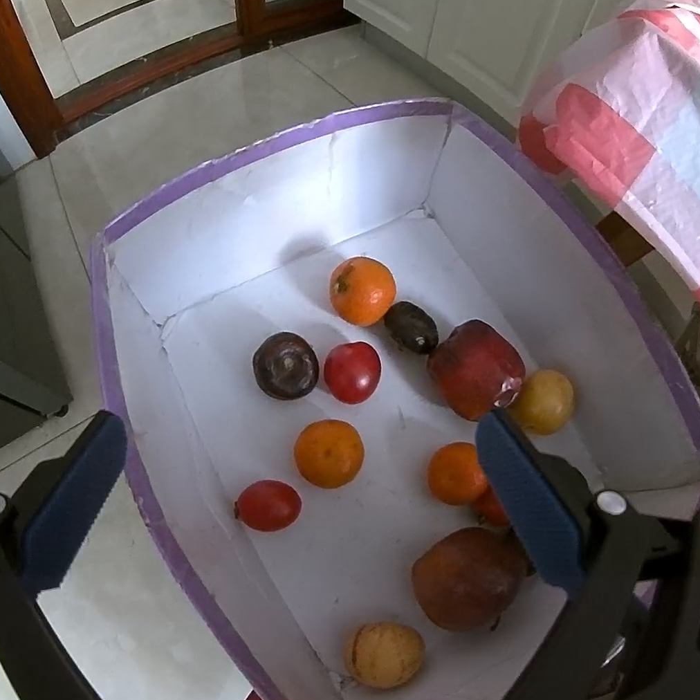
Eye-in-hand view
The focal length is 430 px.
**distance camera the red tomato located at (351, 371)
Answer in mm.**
255 mm from the camera.

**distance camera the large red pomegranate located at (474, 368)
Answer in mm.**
234 mm from the camera.

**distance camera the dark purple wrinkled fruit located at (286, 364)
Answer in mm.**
254 mm from the camera.

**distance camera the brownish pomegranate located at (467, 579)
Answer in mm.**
175 mm from the camera.

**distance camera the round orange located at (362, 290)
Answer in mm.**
267 mm from the camera.

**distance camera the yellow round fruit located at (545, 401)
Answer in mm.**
235 mm from the camera.

